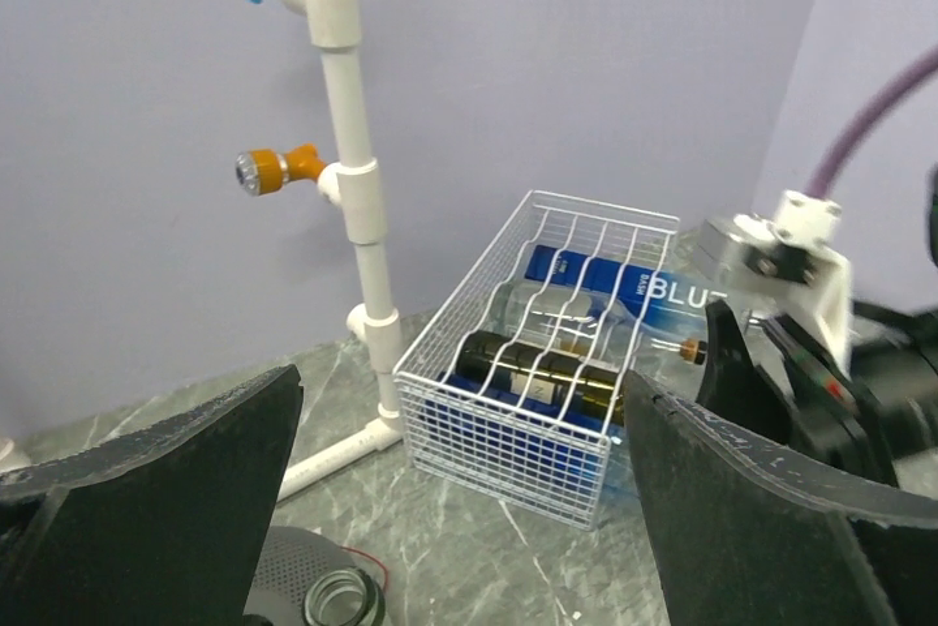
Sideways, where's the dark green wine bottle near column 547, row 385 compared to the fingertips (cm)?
right: 6.8 cm
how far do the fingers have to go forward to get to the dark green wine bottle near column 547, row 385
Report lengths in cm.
21.8 cm
